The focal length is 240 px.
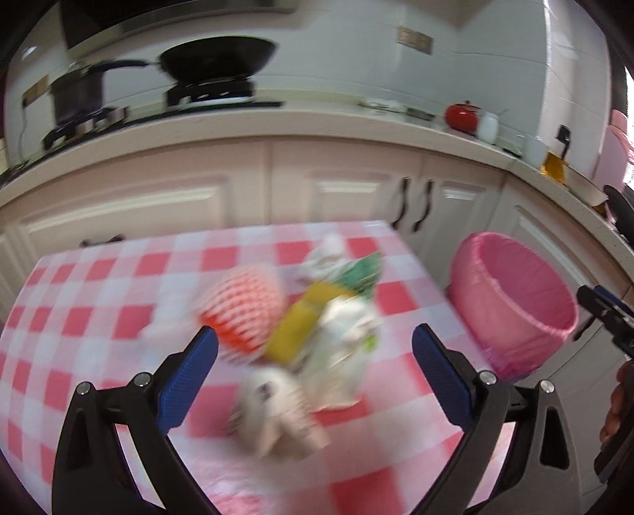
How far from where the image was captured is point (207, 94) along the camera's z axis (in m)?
0.417

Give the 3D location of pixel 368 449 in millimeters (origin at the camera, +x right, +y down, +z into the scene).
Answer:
(46, 166, 164)

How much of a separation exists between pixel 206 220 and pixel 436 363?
418 millimetres

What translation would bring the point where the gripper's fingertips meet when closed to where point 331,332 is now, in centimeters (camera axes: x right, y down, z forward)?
(1.2, 1.6, 3.7)

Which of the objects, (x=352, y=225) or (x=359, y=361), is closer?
(x=359, y=361)

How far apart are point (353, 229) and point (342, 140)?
6.23 inches

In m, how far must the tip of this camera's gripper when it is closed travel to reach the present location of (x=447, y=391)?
0.078

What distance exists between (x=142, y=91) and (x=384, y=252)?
3.295ft

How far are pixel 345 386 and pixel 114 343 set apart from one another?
267 millimetres

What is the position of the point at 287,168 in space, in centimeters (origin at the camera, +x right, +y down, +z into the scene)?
(-4.8, -15.1, 38.2)

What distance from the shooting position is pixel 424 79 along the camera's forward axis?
763 mm

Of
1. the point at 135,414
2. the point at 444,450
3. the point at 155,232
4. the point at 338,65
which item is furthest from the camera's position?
the point at 338,65

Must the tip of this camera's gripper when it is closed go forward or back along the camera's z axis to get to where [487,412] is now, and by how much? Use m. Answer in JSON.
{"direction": "back", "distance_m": 0.082}

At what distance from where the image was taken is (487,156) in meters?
0.398

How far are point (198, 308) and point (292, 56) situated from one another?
904mm

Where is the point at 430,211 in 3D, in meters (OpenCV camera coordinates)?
(0.259, -0.112, 0.504)

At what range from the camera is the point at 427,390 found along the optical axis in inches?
8.27

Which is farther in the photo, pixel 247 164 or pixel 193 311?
pixel 247 164

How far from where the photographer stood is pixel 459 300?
0.303m

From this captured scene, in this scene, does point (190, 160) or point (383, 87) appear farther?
point (383, 87)

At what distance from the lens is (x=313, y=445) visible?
0.146m

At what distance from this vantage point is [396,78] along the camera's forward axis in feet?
2.482

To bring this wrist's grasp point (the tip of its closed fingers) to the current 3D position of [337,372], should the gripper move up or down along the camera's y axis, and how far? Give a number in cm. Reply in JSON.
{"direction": "down", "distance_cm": 5.4}

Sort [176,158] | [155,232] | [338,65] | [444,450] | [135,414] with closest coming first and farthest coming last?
[135,414] → [444,450] → [176,158] → [155,232] → [338,65]

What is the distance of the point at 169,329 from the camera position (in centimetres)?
17.7

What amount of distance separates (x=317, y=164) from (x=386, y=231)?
17.6 cm

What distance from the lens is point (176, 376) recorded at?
7.1 cm
